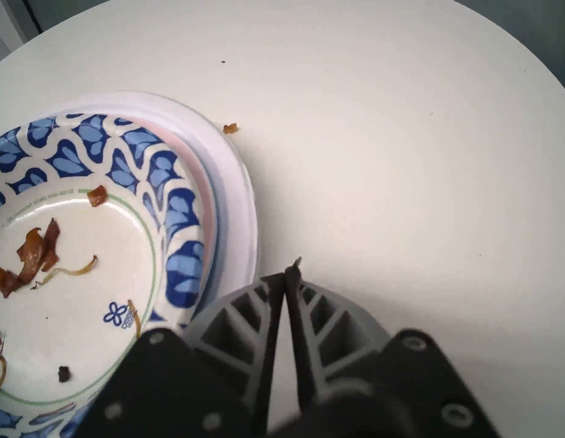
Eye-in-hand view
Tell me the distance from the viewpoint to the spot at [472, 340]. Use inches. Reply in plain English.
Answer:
It's roughly 5.3 inches from the lens.
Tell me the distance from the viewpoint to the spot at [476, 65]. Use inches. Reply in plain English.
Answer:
It's roughly 10.3 inches from the lens.
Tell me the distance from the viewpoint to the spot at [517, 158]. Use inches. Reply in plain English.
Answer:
It's roughly 7.6 inches from the lens.
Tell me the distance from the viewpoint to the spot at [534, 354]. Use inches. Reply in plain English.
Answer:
It's roughly 4.9 inches from the lens.
